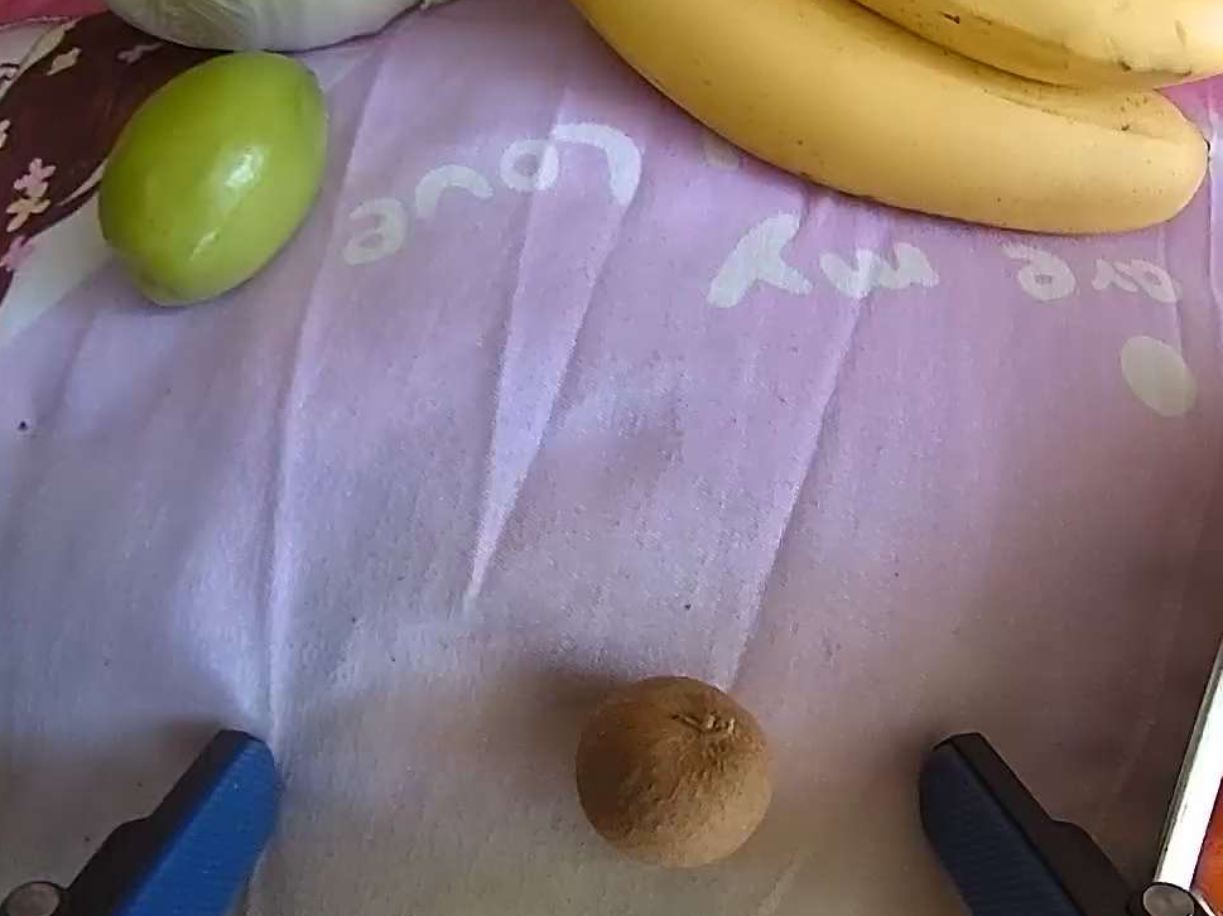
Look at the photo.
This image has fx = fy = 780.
If you cropped rows off the top of the photo one at a time, which of the small brown fuzzy kiwi at <672, 763> or the green fruit at <215, 165> would disappear first?

the green fruit

Which direction, left or right from the camera's perspective, does the green fruit at <215, 165> travel if someone pushes it directly toward the small brown fuzzy kiwi at <672, 763>?

right

With x set to the small brown fuzzy kiwi at <672, 763>'s center column, would img[:, x:] contain the green fruit at <215, 165>'s center?

no

